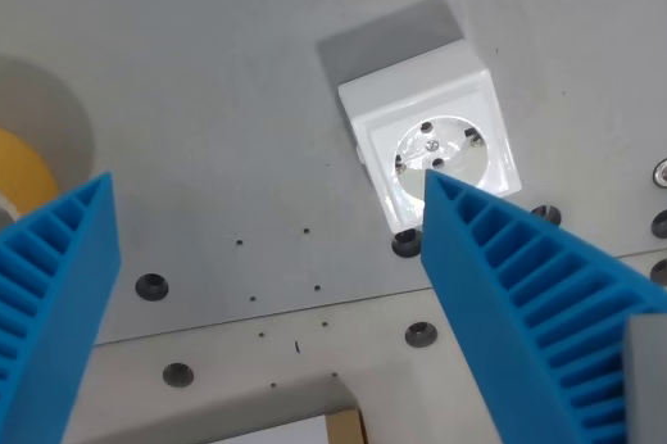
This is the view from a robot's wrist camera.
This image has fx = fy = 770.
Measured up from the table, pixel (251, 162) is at 0 mm.
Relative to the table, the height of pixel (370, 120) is 48 mm.
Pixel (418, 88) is 40 mm above the table.
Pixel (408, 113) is 49 mm above the table.
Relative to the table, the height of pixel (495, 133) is 48 mm.
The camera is 356 mm above the table.
